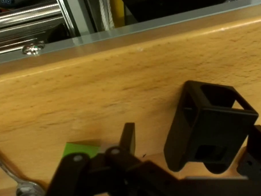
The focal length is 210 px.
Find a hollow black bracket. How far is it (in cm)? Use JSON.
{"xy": [220, 128], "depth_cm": 14.9}
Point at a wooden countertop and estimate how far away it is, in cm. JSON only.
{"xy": [83, 105], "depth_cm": 17.6}
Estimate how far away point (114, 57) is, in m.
0.157
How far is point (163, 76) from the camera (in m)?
0.171
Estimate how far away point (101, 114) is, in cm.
18.3
